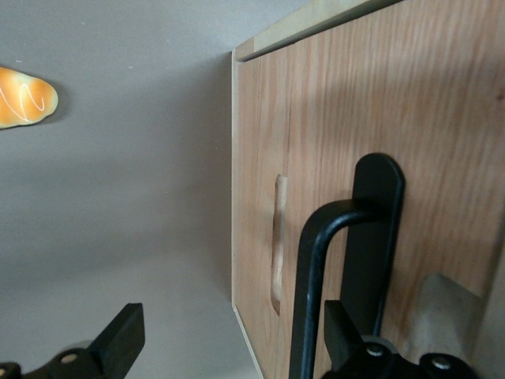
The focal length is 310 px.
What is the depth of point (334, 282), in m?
0.17
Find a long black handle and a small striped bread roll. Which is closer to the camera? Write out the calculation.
Long black handle: at (308, 269), depth ≈ 12.7 cm
Small striped bread roll: at (24, 96), depth ≈ 27.2 cm
Comparison: 12.7 < 27.2
Closer to the camera: long black handle
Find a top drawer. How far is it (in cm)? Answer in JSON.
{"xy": [441, 158], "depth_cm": 10.0}
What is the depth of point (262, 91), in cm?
26.2
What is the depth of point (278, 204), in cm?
24.7
